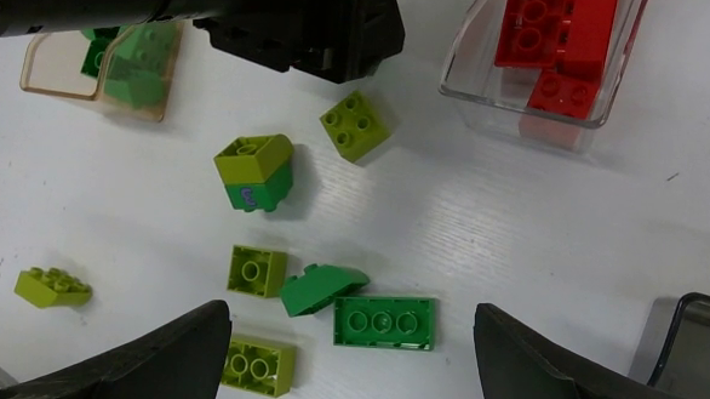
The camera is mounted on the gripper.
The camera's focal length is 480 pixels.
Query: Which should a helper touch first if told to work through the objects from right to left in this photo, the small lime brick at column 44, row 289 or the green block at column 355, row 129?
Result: the green block
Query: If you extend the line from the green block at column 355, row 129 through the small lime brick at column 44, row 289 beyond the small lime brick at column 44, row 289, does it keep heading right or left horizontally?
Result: left
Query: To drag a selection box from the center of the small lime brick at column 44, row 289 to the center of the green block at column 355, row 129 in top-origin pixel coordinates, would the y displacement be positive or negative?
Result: negative
